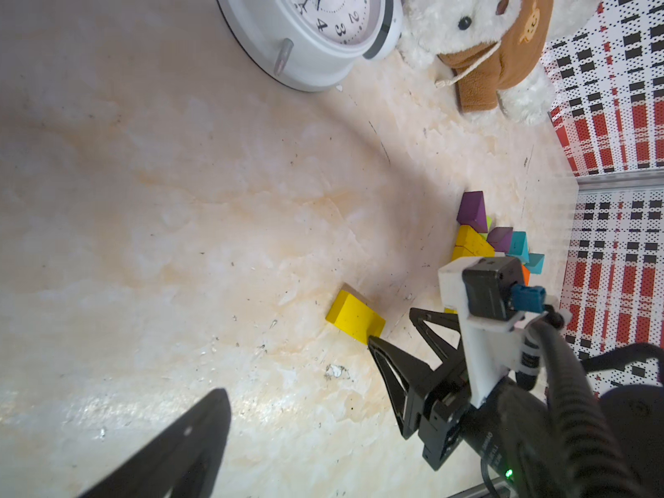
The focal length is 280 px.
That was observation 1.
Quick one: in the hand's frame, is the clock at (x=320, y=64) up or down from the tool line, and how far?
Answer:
up by 0.106 m
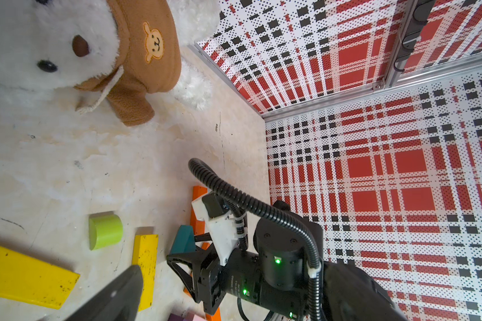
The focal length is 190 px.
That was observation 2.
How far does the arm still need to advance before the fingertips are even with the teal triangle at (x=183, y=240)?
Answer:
about 0.172 m
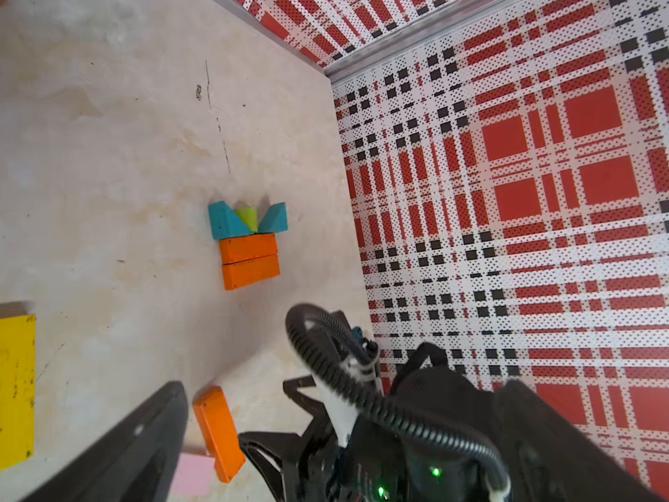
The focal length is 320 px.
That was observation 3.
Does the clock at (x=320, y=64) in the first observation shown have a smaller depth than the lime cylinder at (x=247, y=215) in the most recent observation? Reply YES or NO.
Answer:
YES
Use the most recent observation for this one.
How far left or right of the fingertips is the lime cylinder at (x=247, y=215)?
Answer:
left by 0.123 m
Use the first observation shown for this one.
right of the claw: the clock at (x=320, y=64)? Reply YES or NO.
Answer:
NO
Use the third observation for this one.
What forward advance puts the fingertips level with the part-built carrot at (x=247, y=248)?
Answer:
about 0.289 m
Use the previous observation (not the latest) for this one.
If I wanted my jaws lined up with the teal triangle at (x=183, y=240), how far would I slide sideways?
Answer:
left by 0.084 m
